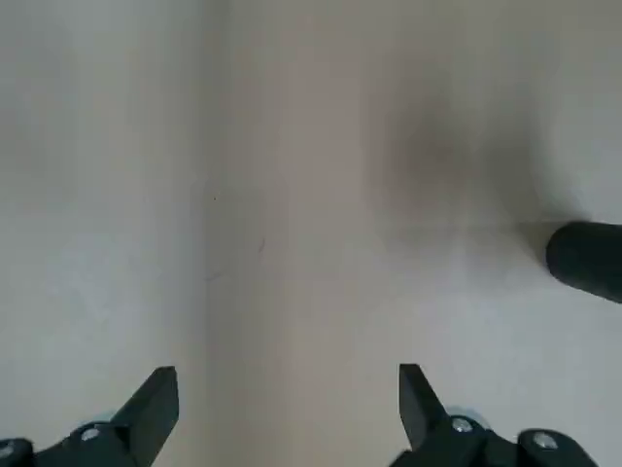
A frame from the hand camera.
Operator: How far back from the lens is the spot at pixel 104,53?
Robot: ~0.523 m
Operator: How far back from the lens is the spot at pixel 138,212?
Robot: ~0.545 m
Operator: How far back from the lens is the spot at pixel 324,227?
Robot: ~0.540 m
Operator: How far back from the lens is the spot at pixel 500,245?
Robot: ~0.536 m
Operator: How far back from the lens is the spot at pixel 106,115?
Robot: ~0.531 m
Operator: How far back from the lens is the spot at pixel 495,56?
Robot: ~0.510 m
